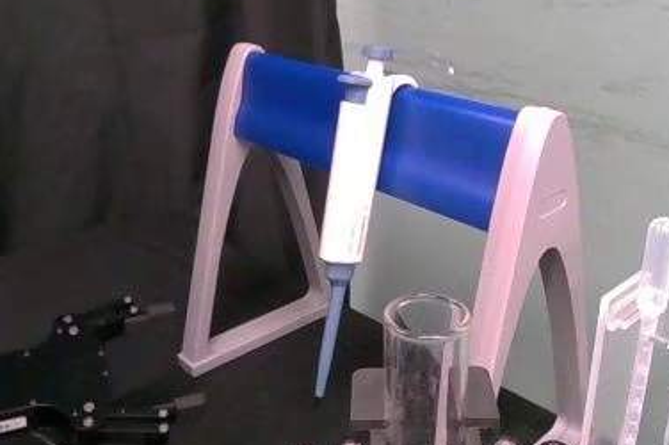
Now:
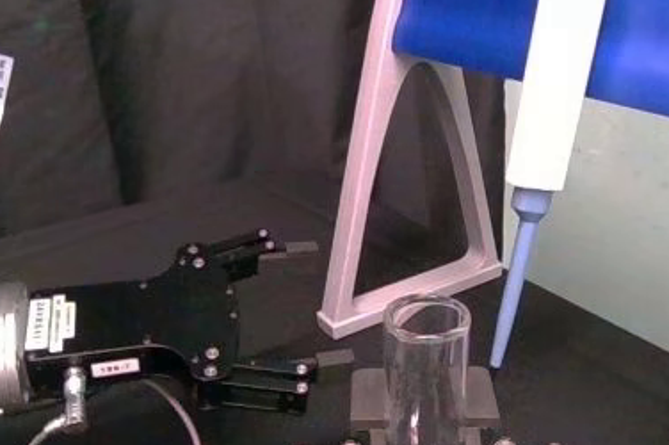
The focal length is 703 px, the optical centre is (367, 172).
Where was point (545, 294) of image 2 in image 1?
[371, 324]
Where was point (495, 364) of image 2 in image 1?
[319, 394]
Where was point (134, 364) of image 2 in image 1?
[22, 421]
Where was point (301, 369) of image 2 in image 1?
[162, 413]
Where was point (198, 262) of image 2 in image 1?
[73, 330]
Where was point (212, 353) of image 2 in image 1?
[89, 407]
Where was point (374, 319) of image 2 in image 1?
[227, 357]
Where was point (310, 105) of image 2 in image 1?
[168, 155]
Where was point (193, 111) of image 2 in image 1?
[55, 165]
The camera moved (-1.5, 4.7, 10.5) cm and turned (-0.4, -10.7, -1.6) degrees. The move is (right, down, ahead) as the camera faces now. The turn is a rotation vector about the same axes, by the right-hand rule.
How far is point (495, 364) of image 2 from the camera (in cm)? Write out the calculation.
Same point in image 1: (319, 394)
Lens distortion: small
Without the rotation = (319, 394) rotated by (0.4, 10.7, 1.6) degrees = (445, 390)
Parallax in x = 445 - 495 = -50 px
Pixels from centre = 445 - 367 = 78 px
Depth = (focal length · move right - pixels from centre · move ahead) / parallax = (703 · (-1.5) - 78 · 10.5) / (-50) = (-1054.5 - 819) / (-50) = -1873.5 / (-50) = 37.5 cm
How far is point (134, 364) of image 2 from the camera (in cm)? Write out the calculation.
Same point in image 1: (22, 421)
Lens distortion: small
Without the rotation = (22, 421) rotated by (0.4, 10.7, 1.6) degrees = (167, 391)
Parallax in x = 167 - 134 = 33 px
Pixels from centre = 167 - 367 = -200 px
Depth = (focal length · move right - pixels from centre · move ahead) / parallax = (703 · (-1.5) - (-200) · 10.5) / 33 = (-1054.5 - (-2100)) / 33 = 1045.5 / 33 = 31.7 cm
